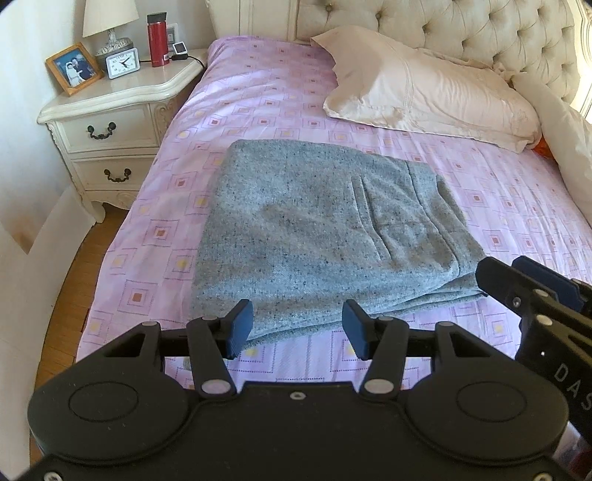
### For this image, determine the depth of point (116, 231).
approximately 35.7 in

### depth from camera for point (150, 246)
approximately 10.5 in

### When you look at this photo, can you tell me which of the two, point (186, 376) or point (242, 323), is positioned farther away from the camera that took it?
point (186, 376)

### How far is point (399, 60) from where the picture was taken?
approximately 17.4 in

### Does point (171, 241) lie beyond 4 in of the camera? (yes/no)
yes

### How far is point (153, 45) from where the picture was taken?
approximately 22.0 in

